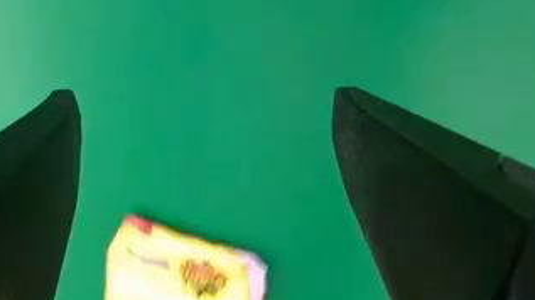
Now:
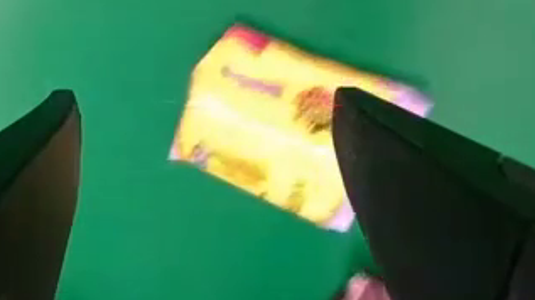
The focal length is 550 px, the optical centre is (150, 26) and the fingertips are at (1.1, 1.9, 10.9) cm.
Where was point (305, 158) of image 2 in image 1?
out of view
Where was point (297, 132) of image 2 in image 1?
[188, 297]
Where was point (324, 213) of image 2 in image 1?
out of view
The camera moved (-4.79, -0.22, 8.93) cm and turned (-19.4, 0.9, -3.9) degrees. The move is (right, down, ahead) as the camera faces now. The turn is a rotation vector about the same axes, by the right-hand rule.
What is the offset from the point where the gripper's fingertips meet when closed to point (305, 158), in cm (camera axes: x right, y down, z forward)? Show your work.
Match in image 1: out of view, so can't triangulate
Depth by eye ≈ 21.2 cm
Right of the camera = (x - centre x) * depth / focal length = (305 - 150) * 21.2 / 550 = 6.0 cm
Down from the camera = (y - centre y) * depth / focal length = (158 - 26) * 21.2 / 550 = 5.1 cm
From the fingertips = (right, down, depth) - fingertips = (6.0, 5.1, 21.2) - (1.1, 1.9, 10.9) = (4.9, 3.2, 10.3) cm
Is that point where the fingertips would close? no
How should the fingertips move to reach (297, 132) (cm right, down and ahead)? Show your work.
Match in image 1: (188, 297)
Lens distortion: small
With the camera's turn undone = (188, 297) rotated by (19.4, -0.9, 3.9) degrees = (165, 93)
Disparity in x = 165 - 297 = -132 px
Pixels from centre = 165 - 150 = 15 px
Depth = (focal length * move right - pixels from centre * move ahead) / disparity = (550 * (-4.79) - 15 * 8.93) / (-132) = (-2634.5 - 133.95) / (-132) = -2768.45 / (-132) = 21.0 cm
Right of the camera = (x - centre x) * depth / focal length = (297 - 150) * 21.0 / 550 = 5.6 cm
Down from the camera = (y - centre y) * depth / focal length = (132 - 26) * 21.0 / 550 = 4.0 cm
From the fingertips = (right, down, depth) - fingertips = (5.6, 4.0, 21.0) - (1.1, 1.9, 10.9) = (4.5, 2.1, 10.1) cm
Is that point where the fingertips would close? no
